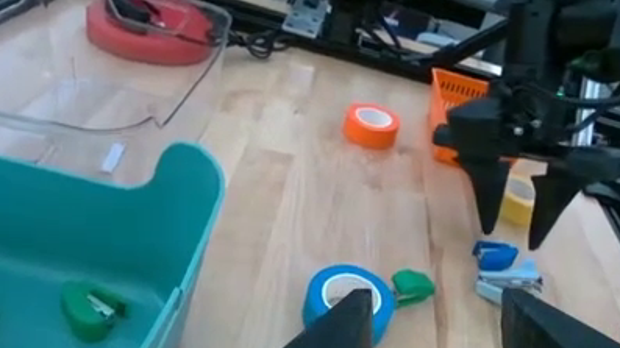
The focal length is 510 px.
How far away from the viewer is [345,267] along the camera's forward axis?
36.8 cm

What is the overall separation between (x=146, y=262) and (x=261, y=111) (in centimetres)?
28.2

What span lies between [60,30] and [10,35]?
0.052m

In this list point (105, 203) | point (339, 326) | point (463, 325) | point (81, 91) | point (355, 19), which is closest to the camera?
point (339, 326)

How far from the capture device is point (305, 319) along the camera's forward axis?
0.344 metres

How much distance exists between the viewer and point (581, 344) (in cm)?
6.9

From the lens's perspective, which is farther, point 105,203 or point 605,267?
point 605,267

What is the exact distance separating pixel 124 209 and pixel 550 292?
13.82 inches

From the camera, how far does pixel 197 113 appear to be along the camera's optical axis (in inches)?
21.60

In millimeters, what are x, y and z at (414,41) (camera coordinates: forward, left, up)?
(839, -174, 218)

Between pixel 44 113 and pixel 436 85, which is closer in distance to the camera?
pixel 44 113

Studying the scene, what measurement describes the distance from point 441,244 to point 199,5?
38.7 centimetres

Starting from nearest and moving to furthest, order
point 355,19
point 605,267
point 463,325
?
point 463,325, point 605,267, point 355,19

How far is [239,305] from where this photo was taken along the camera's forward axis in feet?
1.161

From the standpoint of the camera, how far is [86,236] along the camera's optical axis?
333 mm

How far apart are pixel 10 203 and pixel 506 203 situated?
0.415m

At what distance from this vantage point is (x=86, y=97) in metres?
0.533

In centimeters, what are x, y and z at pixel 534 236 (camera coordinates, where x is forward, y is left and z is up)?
(41.3, -19.5, -5.4)

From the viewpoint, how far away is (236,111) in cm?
57.0

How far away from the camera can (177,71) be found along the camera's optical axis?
2.020 ft

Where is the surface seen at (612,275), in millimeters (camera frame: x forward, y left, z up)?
(459, -301, -100)

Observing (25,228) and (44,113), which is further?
(44,113)

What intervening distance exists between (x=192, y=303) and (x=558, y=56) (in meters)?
0.329
